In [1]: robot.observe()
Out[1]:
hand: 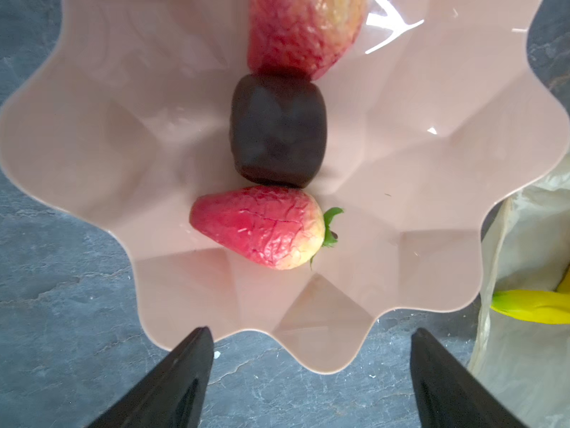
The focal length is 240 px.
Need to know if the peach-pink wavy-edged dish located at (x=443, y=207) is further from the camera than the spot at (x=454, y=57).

yes

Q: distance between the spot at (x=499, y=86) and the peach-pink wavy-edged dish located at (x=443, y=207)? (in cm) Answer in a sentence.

Measured in 3D, the distance from the spot at (x=499, y=86) to the peach-pink wavy-edged dish located at (x=443, y=207) is 7.2 centimeters.

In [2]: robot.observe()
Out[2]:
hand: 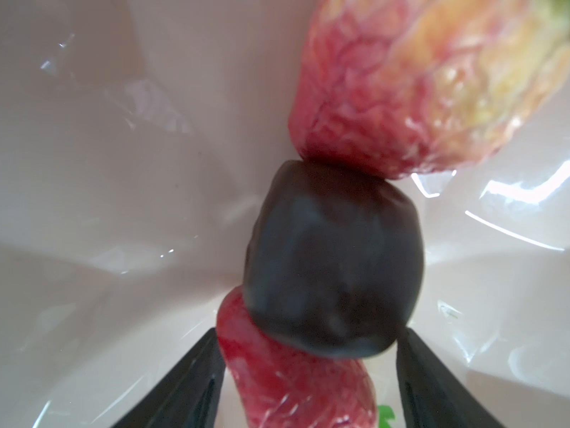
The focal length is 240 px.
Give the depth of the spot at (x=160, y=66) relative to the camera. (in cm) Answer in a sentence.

The spot at (x=160, y=66) sits 6.7 centimeters from the camera.

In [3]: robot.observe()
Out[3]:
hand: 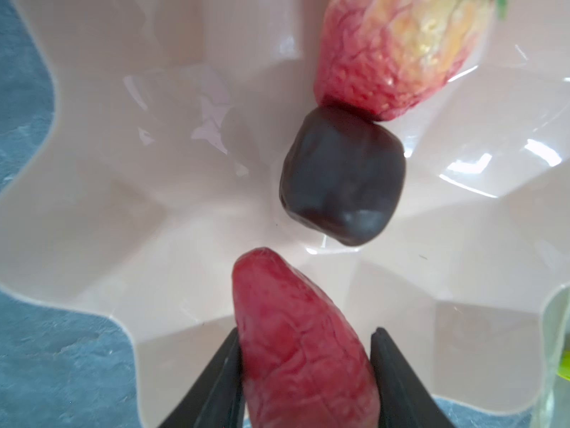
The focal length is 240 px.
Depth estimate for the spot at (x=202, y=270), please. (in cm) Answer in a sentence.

The camera depth at the spot at (x=202, y=270) is 13.6 centimeters.

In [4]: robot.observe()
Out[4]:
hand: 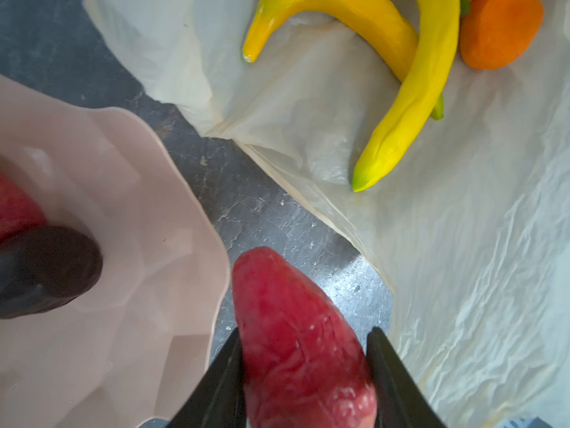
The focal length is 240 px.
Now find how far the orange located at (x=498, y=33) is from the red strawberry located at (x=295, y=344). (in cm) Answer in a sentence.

The actual distance between the red strawberry located at (x=295, y=344) and the orange located at (x=498, y=33) is close to 27.5 centimeters.

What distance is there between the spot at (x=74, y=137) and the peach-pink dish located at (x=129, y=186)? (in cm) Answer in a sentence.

In the real scene, the spot at (x=74, y=137) and the peach-pink dish located at (x=129, y=186) are separated by 4.4 centimeters, point to point.

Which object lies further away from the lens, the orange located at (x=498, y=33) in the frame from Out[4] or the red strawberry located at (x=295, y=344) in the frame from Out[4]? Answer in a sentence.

Ranking the orange located at (x=498, y=33) in the frame from Out[4] and the red strawberry located at (x=295, y=344) in the frame from Out[4] by depth, the farther comes out as the orange.

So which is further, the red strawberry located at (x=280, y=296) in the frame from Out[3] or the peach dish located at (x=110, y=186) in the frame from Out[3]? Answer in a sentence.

Seen from the camera, of the red strawberry located at (x=280, y=296) in the frame from Out[3] and the peach dish located at (x=110, y=186) in the frame from Out[3] the further one is the peach dish.

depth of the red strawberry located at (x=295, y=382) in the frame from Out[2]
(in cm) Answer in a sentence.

The photo places the red strawberry located at (x=295, y=382) in the frame from Out[2] at a depth of 7.6 centimeters.

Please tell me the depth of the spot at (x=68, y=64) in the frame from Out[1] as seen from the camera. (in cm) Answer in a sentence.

The spot at (x=68, y=64) in the frame from Out[1] has a depth from the camera of 10.1 centimeters.

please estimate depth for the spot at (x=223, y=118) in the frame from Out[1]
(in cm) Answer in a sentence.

Relative to the camera, the spot at (x=223, y=118) in the frame from Out[1] sits at a depth of 14.9 centimeters.

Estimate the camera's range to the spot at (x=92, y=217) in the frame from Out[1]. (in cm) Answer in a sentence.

The distance between the lens and the spot at (x=92, y=217) in the frame from Out[1] is 11.7 centimeters.

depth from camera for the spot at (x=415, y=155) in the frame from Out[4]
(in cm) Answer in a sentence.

The photo places the spot at (x=415, y=155) in the frame from Out[4] at a depth of 22.4 centimeters.

